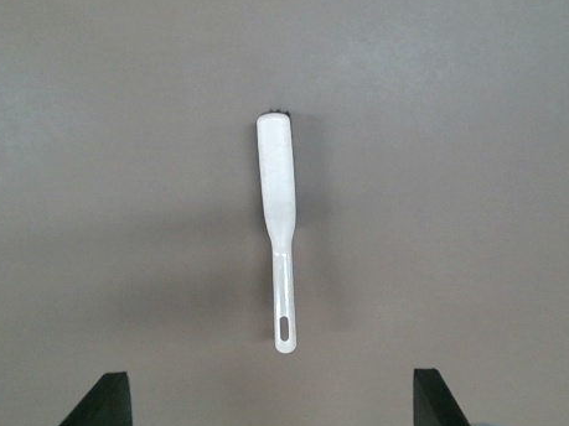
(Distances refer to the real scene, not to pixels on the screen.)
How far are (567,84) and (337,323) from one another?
0.413 meters

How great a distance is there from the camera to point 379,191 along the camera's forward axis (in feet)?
1.974

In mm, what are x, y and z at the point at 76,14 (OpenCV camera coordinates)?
(-252, -241, 583)

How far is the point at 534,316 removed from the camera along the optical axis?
0.616 metres

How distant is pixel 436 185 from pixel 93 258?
17.95 inches

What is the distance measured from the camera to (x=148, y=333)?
0.660 metres

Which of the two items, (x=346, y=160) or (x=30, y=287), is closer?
(x=346, y=160)

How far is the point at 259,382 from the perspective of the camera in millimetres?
663

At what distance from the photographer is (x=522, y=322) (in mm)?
620

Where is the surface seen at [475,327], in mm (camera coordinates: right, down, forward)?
(253, 152, 625)

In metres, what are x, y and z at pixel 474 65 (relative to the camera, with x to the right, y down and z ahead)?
(0.227, -0.178, 0.560)

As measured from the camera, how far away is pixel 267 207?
1.884 feet

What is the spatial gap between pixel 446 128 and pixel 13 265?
0.593 meters

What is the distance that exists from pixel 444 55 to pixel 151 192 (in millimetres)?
401

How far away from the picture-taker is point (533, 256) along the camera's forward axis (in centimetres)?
60.1

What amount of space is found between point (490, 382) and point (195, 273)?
16.65 inches

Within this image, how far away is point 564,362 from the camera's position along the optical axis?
62.6 centimetres

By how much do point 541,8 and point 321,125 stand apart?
291mm

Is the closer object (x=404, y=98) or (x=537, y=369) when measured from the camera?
(x=404, y=98)

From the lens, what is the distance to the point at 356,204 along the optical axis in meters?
0.607

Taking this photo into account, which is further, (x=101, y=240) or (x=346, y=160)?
(x=101, y=240)
